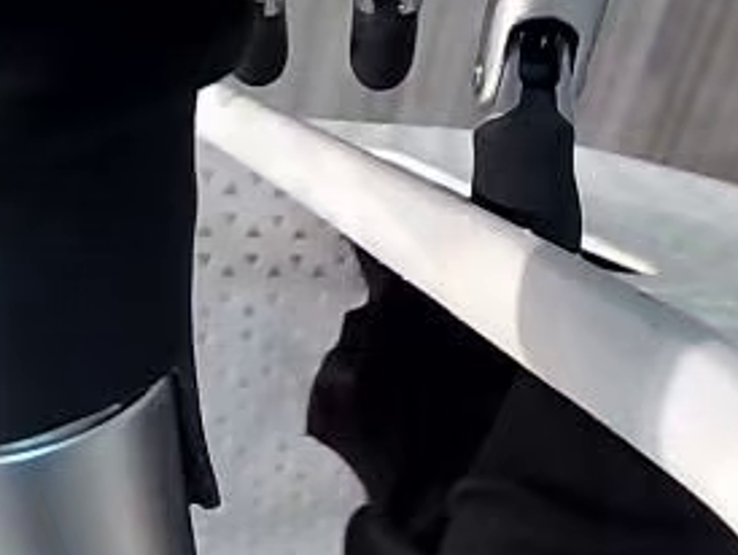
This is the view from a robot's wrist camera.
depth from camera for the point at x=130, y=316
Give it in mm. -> 62
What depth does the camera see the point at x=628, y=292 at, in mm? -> 100
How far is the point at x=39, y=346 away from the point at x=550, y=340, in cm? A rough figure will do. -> 6
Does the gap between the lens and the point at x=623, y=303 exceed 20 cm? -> no
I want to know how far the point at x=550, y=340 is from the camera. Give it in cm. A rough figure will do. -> 10
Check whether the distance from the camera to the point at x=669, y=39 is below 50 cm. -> no
